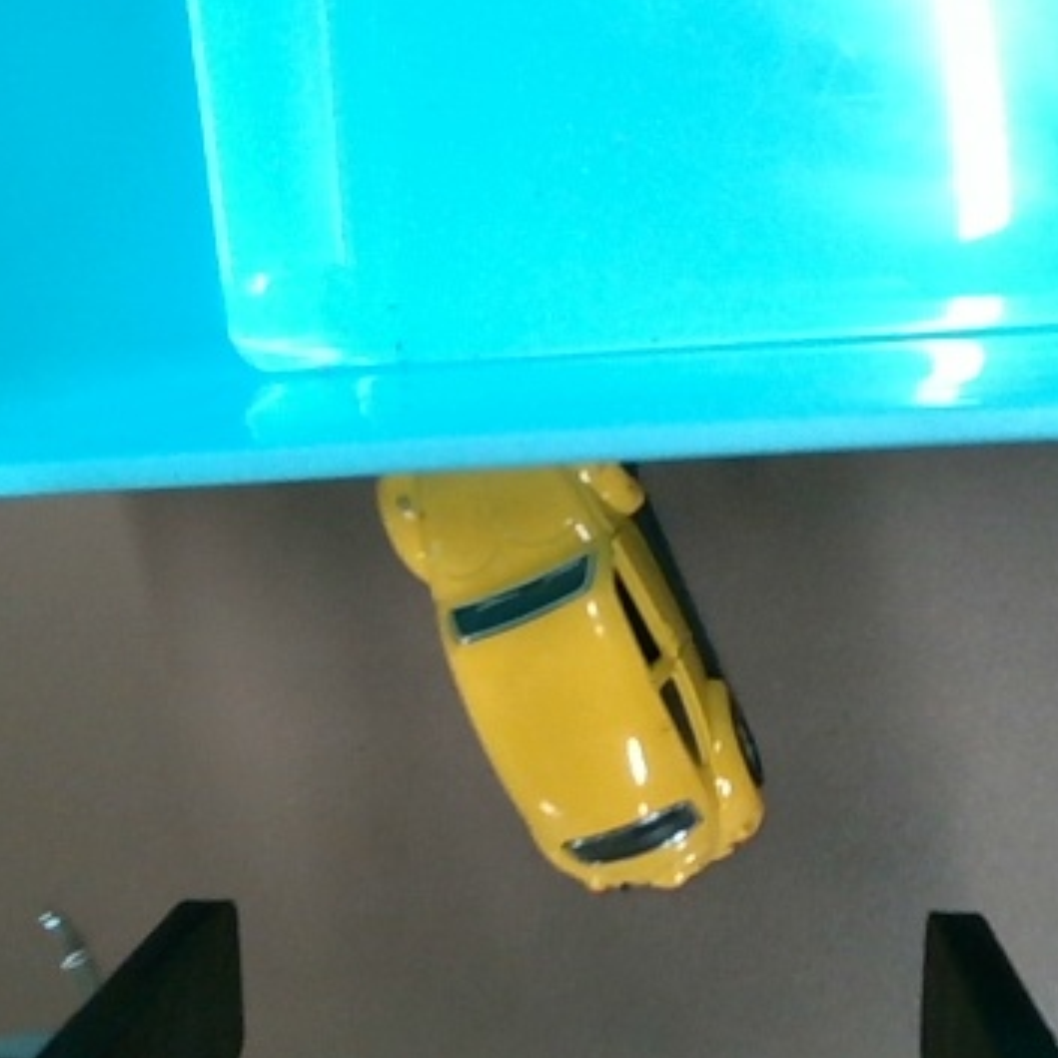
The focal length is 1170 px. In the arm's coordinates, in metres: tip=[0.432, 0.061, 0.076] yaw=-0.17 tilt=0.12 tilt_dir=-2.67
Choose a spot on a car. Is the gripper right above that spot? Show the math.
Car: pixel (603, 711)
Going straight down, the gripper lands at: (628, 824)
Offset right in the picture ≈ -0.004 m
Offset up in the picture ≈ 0.023 m
Picture right, in the arm's axes = (cos(yaw), sin(yaw)) = (cos(-0.17), sin(-0.17)) = (0.986, -0.169)
Picture up, in the arm's axes = (-sin(yaw), cos(yaw)) = (0.169, 0.986)
Move = offset right × picture right + offset up × picture up = -0.004 × (0.986, -0.169) + 0.023 × (0.169, 0.986) = (0.000, 0.023) m
New position = tip + move = (0.432, 0.061) + (0.000, 0.023) = (0.432, 0.084) m
Length of the move = √(0.000² + 0.023²) = 0.023 m
Lined up (within 0.02 m)? 0.023 ≥ 0.02, so no
